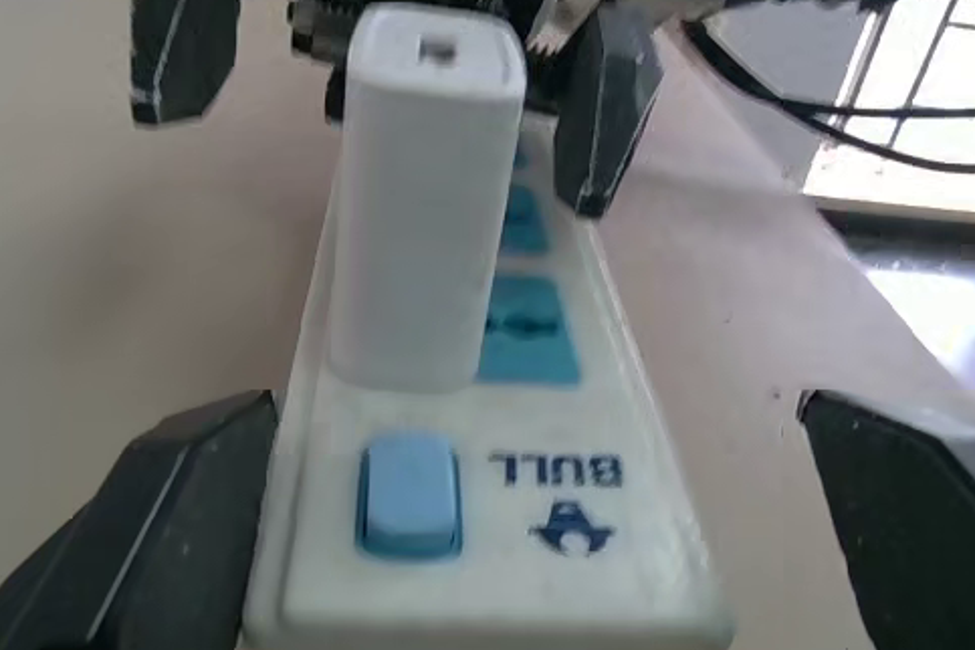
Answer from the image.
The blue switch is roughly 12 millimetres across.
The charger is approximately 21 millimetres in width.
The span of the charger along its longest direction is 53 millimetres.
